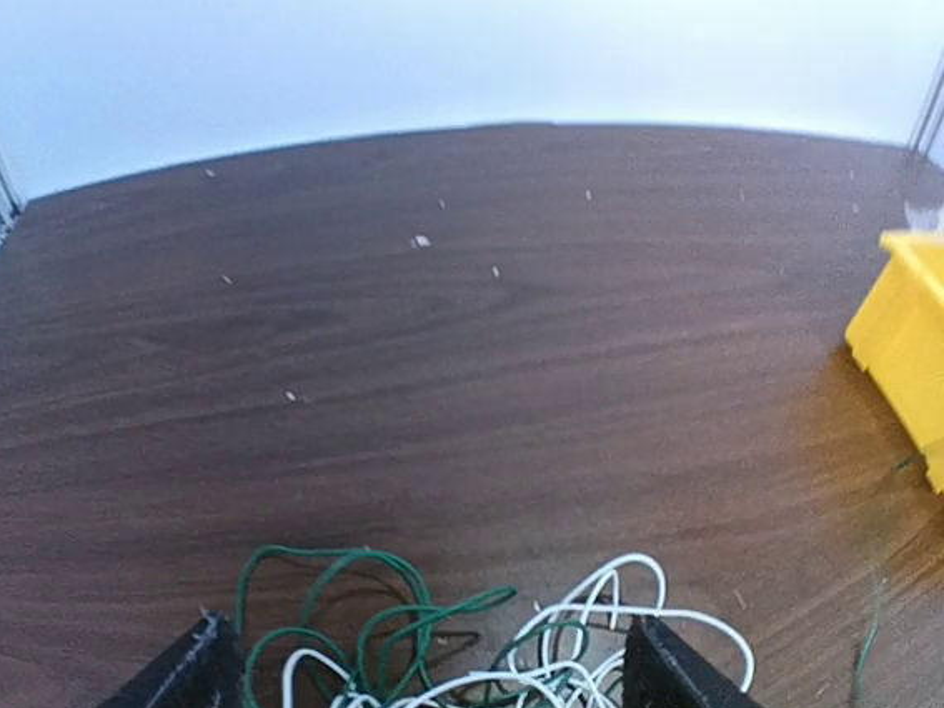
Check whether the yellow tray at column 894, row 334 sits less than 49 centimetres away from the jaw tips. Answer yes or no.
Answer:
Yes
